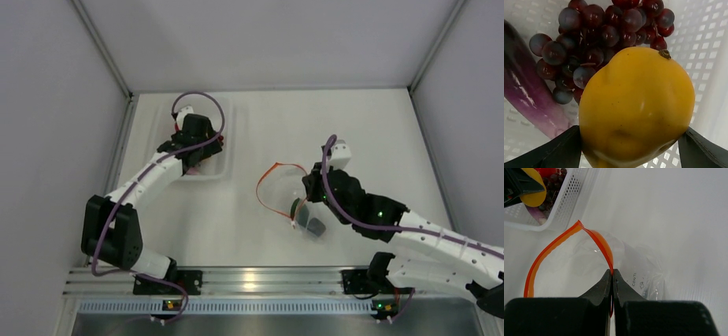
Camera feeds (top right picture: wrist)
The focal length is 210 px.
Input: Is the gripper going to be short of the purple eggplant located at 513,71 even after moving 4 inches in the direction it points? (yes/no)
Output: No.
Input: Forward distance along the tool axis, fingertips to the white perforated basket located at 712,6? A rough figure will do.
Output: About 5 inches.
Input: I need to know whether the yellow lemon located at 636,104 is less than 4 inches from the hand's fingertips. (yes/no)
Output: Yes.
